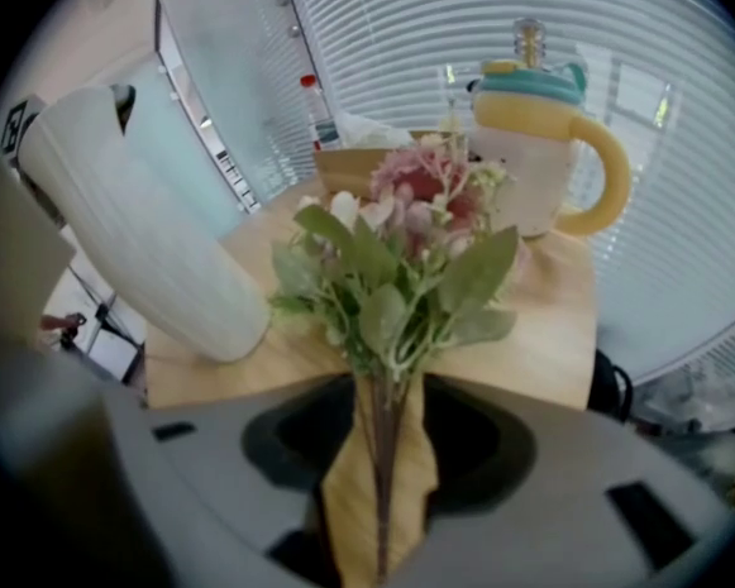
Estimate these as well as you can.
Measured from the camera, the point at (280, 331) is 18.0 centimeters away.
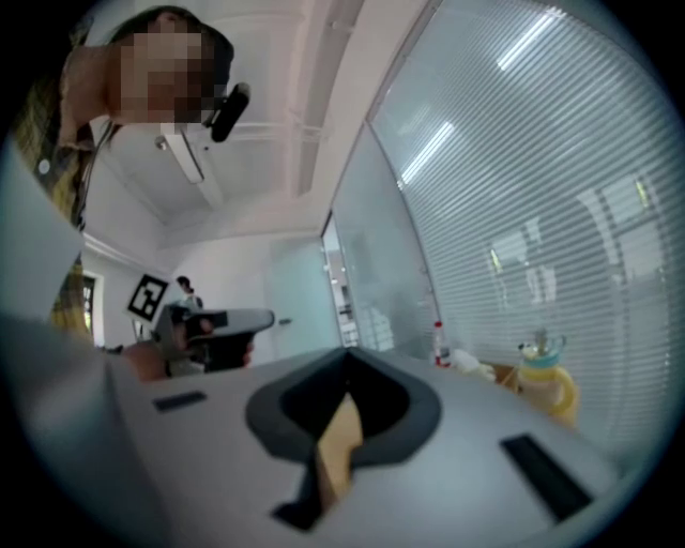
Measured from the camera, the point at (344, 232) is 165.8 centimeters away.
